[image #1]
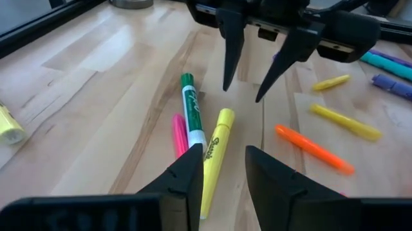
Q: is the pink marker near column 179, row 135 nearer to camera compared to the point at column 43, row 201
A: No
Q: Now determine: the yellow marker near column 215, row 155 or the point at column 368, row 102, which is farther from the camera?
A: I think the point at column 368, row 102.
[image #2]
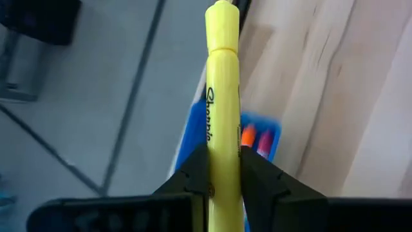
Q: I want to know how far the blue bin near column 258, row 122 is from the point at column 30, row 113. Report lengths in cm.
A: Close to 278.2 cm.
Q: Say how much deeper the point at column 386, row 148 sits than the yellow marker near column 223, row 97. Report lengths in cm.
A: Roughly 12.1 cm farther from the camera.
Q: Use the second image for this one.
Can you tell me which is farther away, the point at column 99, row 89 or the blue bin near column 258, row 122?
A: The point at column 99, row 89 is farther.
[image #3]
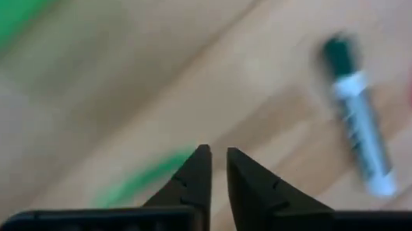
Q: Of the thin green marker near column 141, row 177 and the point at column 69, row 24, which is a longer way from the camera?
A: The thin green marker near column 141, row 177.
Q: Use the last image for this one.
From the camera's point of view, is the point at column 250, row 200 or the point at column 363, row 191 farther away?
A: The point at column 363, row 191 is the farther one.
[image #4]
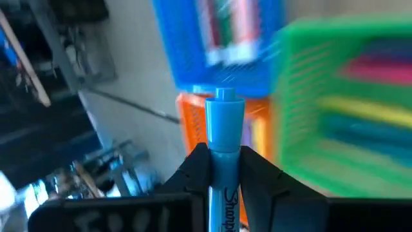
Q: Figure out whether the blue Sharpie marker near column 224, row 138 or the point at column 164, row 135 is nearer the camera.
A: Pretty sure it's the blue Sharpie marker near column 224, row 138.
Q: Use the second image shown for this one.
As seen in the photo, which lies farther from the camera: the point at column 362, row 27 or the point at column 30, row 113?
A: The more distant is the point at column 30, row 113.
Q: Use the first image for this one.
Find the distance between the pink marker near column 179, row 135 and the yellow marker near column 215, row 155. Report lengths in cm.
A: Roughly 4.5 cm in a straight line.
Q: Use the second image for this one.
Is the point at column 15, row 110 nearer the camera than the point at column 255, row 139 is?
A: No
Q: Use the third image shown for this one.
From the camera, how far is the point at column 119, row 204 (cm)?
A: Depth: 18.5 cm.
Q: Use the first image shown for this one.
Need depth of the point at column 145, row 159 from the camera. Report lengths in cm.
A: Its depth is about 20.0 cm.
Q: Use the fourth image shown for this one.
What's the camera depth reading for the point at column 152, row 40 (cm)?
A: It's about 173.7 cm away.
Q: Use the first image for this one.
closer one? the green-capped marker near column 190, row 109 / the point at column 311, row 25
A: Should be the point at column 311, row 25.
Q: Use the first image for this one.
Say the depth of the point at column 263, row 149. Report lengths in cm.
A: Somewhere near 22.4 cm.
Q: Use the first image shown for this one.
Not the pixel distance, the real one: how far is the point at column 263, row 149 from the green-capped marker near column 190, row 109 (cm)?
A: That's roughly 8.9 cm.
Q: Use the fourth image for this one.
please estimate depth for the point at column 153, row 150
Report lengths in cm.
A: It's 276.1 cm away.
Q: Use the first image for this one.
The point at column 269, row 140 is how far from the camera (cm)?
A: 23.3 cm, roughly.
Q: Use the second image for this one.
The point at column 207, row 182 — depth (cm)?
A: That's 6.9 cm.
